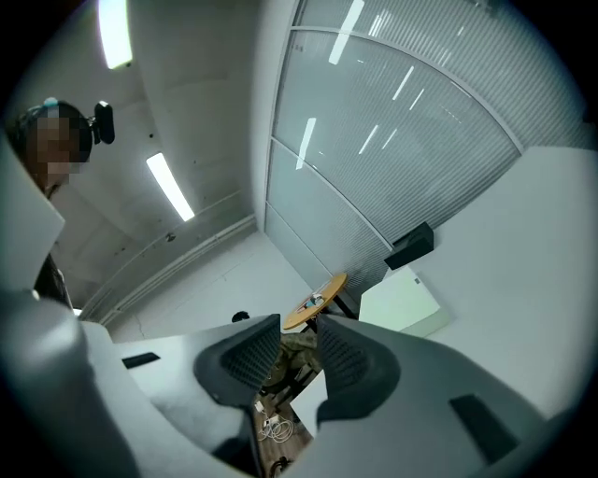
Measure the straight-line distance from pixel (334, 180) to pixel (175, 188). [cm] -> about 178.2 centimeters
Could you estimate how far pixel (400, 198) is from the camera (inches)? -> about 30.4 inches
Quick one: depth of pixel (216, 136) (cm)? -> about 172.2 centimeters
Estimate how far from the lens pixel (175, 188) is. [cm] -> about 129.5 centimeters
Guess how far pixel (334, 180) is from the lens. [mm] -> about 1087 millimeters
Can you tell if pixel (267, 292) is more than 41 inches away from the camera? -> yes
